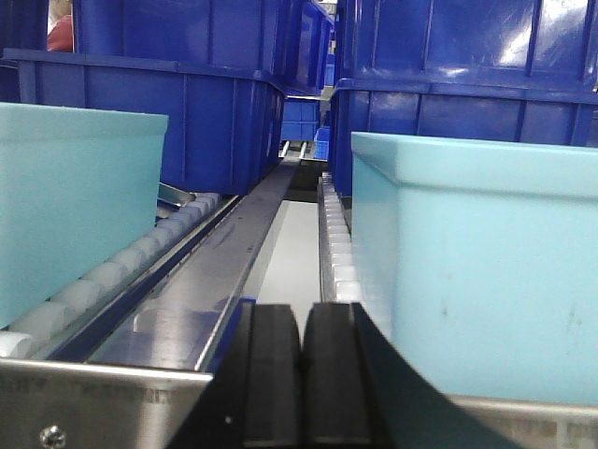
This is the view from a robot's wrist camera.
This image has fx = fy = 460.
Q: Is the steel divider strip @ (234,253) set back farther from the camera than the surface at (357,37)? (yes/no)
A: no
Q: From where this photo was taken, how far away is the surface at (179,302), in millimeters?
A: 283 mm
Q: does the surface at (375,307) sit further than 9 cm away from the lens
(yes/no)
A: yes
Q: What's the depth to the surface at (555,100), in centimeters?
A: 57.6 cm
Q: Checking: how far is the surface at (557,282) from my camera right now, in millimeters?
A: 211 mm
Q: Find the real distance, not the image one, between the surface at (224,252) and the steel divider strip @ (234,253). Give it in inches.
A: 0.4 in
